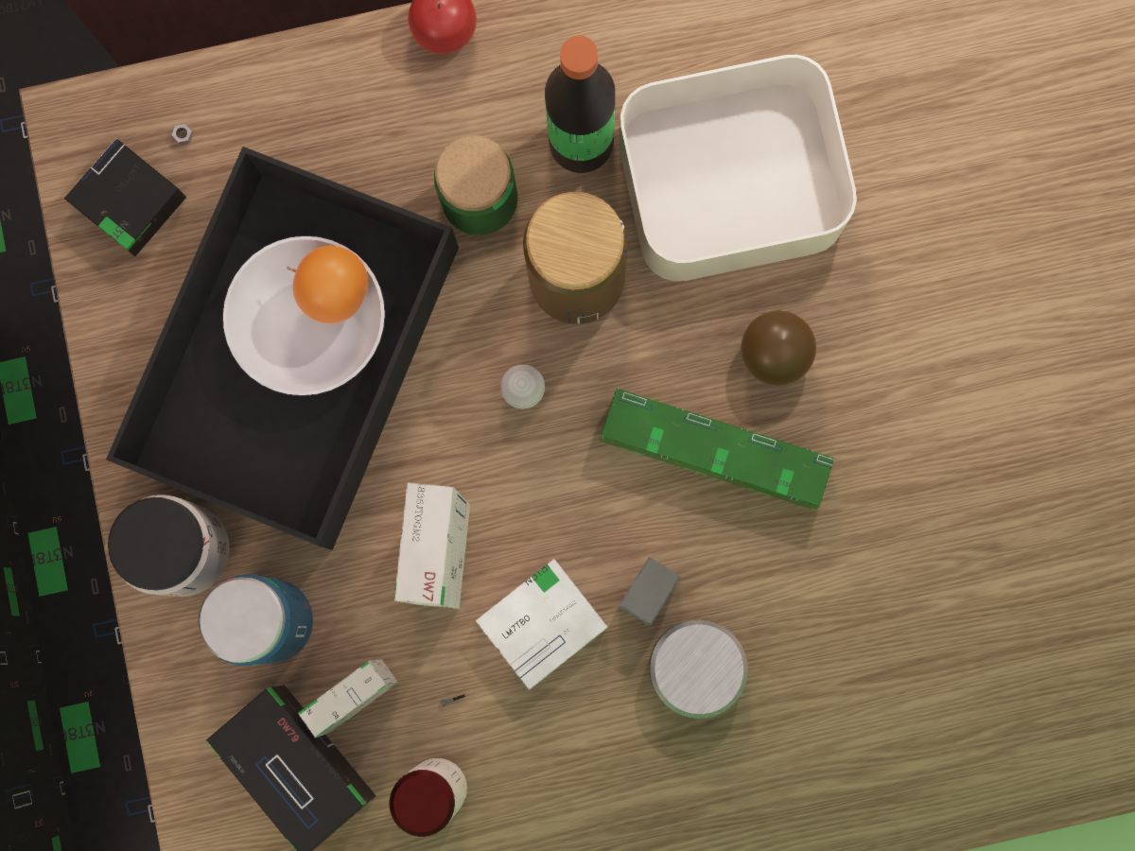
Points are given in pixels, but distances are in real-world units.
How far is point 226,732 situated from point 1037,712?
705 mm

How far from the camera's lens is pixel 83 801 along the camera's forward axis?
219.7 cm

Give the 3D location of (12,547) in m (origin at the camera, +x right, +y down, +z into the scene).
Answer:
(-0.749, 0.165, 2.209)

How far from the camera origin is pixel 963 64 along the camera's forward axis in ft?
4.993

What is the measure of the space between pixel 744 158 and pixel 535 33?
0.751ft

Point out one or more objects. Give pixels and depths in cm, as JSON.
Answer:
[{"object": "jar", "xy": [575, 257], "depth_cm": 135.0}, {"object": "ball", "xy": [522, 386], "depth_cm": 145.0}]

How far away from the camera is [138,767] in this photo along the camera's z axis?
220.2 centimetres

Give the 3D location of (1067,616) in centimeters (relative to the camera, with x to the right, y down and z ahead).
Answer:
(44.5, 16.9, 145.6)

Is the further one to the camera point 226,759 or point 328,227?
point 328,227

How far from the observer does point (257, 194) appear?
151.4 centimetres

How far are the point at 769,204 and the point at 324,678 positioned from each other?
0.589 metres

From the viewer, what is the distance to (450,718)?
1453 millimetres

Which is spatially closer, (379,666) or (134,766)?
(379,666)

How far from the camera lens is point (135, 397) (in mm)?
1419

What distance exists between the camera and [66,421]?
2.264 meters

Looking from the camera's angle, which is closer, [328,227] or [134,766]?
[328,227]

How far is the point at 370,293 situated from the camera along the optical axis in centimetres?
147.6

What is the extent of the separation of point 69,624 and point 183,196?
0.925m
